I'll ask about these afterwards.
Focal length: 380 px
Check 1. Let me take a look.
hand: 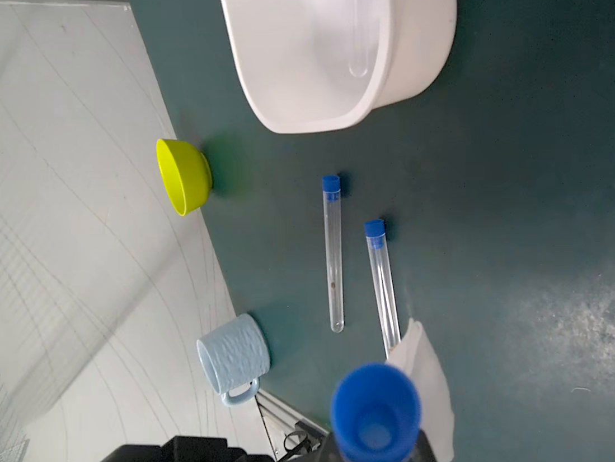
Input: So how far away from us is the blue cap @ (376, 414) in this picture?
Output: 0.070 m.
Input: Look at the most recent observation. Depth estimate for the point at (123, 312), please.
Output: 0.698 m.
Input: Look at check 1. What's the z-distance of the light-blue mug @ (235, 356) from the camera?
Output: 0.594 m.
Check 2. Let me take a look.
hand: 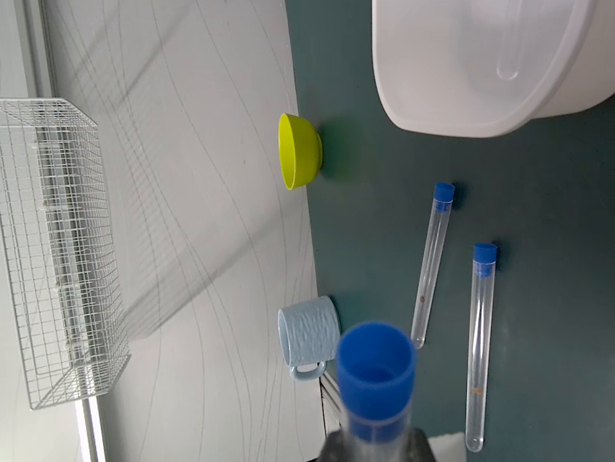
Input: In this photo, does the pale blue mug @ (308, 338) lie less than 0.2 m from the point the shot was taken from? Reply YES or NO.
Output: NO.
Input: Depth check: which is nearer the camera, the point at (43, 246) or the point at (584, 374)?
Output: The point at (584, 374).
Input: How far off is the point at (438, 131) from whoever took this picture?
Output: 0.187 m.
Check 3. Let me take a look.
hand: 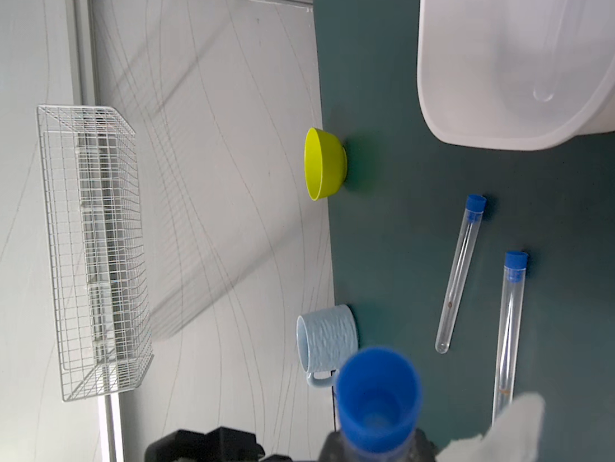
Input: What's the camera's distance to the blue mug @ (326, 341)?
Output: 0.607 m.
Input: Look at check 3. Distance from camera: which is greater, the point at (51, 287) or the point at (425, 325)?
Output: The point at (51, 287).
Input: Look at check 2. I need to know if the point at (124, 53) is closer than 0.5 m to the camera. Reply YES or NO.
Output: NO.
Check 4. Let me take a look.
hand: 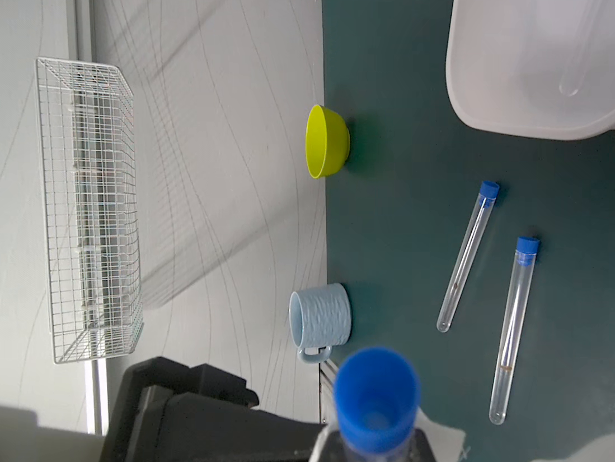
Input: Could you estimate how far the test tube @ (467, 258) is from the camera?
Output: 0.348 m.
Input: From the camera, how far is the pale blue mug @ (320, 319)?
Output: 0.619 m.
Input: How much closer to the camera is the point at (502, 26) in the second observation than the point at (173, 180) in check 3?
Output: 0.498 m.
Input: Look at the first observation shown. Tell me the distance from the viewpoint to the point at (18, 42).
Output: 0.682 m.
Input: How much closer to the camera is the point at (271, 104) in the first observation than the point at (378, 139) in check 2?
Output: 0.127 m.
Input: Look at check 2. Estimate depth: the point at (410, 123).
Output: 0.212 m.
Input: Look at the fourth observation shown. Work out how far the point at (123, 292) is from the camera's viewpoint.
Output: 0.675 m.
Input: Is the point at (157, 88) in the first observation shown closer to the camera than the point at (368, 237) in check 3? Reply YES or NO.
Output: NO.
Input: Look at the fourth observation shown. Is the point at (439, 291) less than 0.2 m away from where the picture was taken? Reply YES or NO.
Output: NO.
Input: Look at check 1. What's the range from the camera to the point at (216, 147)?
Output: 0.568 m.
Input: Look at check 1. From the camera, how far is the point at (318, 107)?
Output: 0.275 m.
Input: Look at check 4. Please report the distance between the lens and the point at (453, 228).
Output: 0.369 m.
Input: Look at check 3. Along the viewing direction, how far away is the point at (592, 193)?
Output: 0.206 m.
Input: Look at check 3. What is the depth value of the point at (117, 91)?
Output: 0.705 m.
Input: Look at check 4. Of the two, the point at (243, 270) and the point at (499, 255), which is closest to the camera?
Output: The point at (499, 255).
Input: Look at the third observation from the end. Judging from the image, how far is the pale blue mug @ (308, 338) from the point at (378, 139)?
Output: 0.311 m.
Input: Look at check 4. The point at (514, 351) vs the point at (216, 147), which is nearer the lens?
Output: The point at (514, 351).
